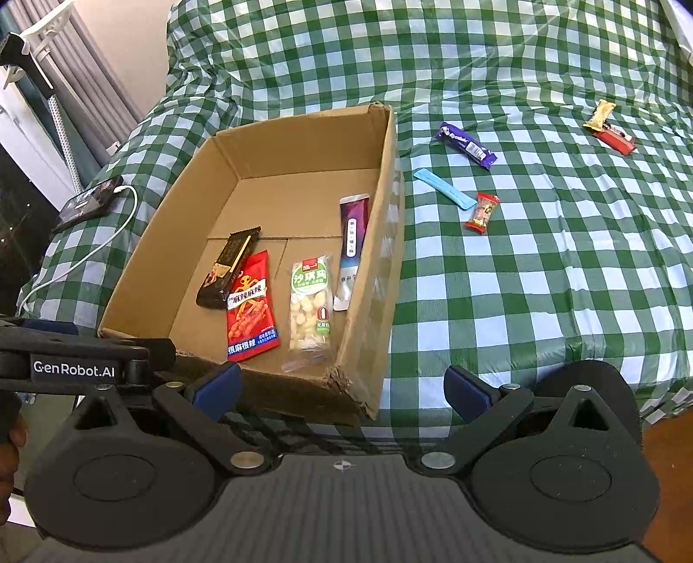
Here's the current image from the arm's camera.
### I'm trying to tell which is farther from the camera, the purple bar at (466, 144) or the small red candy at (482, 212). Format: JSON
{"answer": "purple bar"}

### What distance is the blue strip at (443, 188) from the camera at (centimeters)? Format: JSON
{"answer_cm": 42.5}

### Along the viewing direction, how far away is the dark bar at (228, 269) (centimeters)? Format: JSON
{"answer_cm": 37.6}

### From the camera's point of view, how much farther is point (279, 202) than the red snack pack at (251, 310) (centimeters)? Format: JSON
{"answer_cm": 10.5}

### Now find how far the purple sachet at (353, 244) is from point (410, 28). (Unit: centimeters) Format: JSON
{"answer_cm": 50.3}

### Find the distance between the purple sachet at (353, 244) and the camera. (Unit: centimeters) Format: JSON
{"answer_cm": 36.2}

